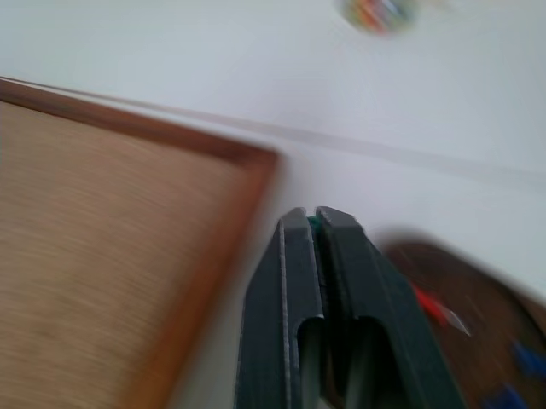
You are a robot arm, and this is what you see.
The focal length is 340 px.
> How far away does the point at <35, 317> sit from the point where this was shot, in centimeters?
approx. 14.7 centimeters
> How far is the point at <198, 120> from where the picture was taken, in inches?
approx. 9.1 inches
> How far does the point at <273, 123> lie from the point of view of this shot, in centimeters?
approx. 23.1 centimeters
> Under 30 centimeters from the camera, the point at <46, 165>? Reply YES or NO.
YES
